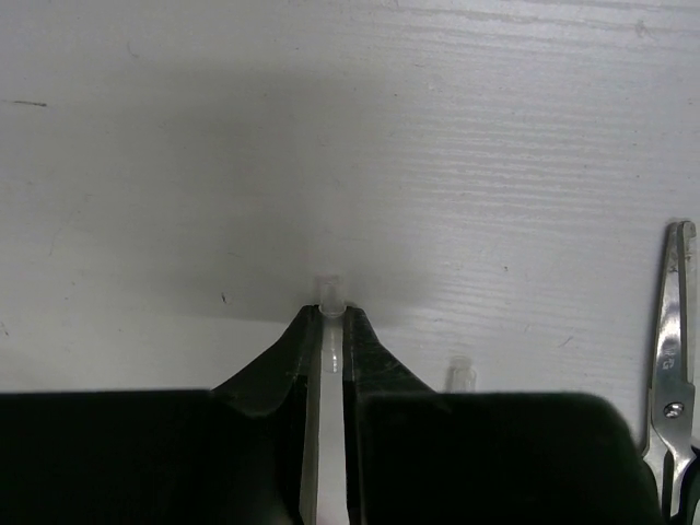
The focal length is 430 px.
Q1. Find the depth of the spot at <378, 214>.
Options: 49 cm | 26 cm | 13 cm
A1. 13 cm

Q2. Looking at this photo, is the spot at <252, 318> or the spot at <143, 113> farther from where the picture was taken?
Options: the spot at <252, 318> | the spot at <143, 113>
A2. the spot at <252, 318>

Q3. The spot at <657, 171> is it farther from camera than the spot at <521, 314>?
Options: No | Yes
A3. No

